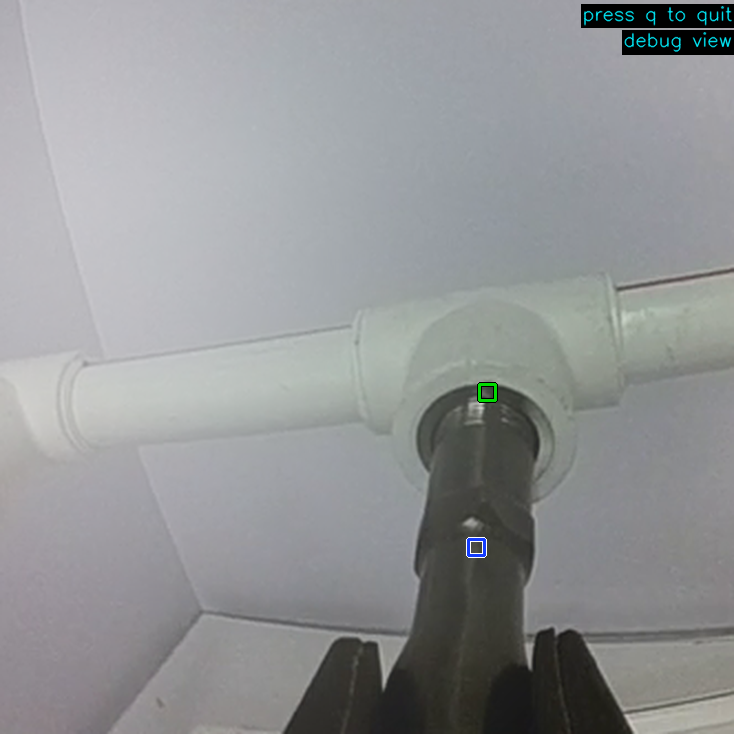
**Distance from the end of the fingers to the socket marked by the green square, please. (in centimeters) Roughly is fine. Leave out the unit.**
7

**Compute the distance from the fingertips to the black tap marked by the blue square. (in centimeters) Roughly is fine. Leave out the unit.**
2

